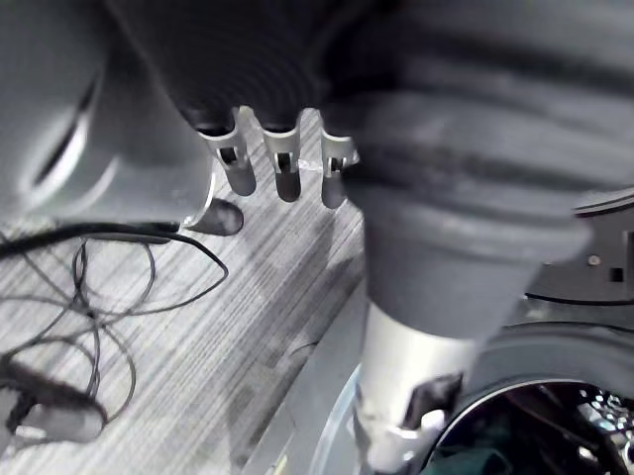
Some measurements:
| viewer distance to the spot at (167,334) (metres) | 0.537 |
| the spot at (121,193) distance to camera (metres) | 0.170 |
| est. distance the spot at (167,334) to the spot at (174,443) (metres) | 0.195 |
